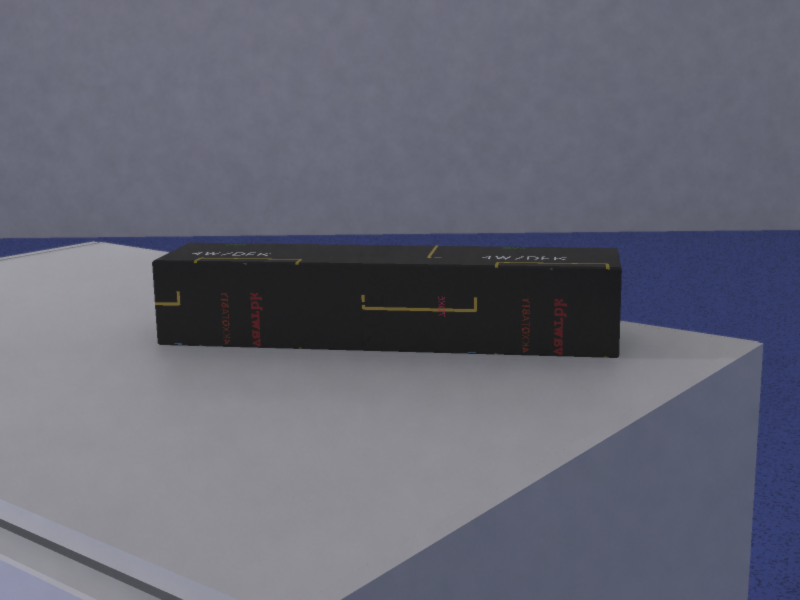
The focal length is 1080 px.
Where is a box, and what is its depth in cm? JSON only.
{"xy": [391, 298], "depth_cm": 46.5}
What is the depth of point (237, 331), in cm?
48.0
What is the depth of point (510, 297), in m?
0.46
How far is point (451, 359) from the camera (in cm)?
45.8
